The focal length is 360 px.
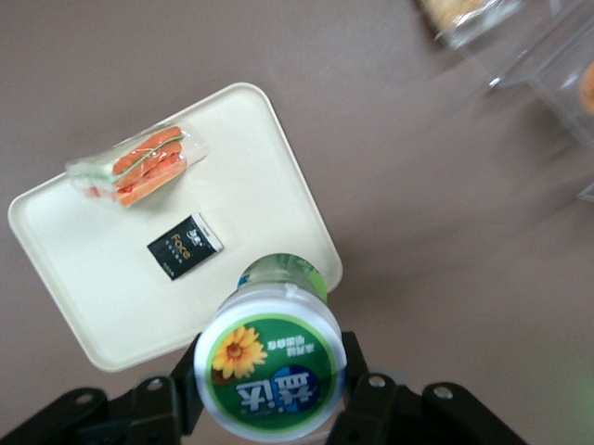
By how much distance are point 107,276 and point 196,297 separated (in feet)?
0.412

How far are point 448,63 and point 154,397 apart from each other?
1.343 ft

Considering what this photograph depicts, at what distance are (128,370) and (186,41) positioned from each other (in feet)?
1.460

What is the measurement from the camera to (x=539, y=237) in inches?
16.09

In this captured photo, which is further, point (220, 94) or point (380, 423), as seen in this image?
point (220, 94)

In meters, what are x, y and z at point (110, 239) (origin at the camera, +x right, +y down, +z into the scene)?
(-0.249, 0.022, 0.465)

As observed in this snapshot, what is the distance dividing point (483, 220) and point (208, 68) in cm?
36.2

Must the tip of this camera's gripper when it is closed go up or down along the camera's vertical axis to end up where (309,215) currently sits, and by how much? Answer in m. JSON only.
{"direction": "up", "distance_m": 0.062}

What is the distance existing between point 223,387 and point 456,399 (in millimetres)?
76

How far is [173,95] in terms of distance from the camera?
0.420m

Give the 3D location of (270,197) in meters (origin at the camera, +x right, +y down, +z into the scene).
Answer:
(-0.037, -0.031, 0.431)

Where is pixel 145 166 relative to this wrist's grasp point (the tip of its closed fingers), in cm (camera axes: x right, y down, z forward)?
(-15.3, -11.2, 21.7)

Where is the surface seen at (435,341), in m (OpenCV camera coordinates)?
(0.169, 0.150, 0.448)

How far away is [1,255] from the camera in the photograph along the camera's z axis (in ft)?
1.604

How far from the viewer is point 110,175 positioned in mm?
340

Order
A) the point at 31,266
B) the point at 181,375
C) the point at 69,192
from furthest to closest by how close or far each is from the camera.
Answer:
the point at 31,266 → the point at 69,192 → the point at 181,375

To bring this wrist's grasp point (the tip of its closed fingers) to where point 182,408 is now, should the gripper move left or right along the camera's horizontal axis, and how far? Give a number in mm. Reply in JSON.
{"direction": "left", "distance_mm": 28}

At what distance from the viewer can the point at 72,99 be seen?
0.434 meters

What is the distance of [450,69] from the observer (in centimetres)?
38.2

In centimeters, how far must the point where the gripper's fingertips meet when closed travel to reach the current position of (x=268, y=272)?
3.2

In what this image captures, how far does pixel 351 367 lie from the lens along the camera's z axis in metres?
0.117

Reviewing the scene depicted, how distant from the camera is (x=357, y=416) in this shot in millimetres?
83

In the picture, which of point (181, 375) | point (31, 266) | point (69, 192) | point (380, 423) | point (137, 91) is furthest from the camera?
point (31, 266)

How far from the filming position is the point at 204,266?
0.459 m

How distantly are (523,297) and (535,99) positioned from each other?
0.743 ft

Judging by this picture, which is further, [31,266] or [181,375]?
[31,266]

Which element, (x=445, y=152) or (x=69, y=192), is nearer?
(x=445, y=152)
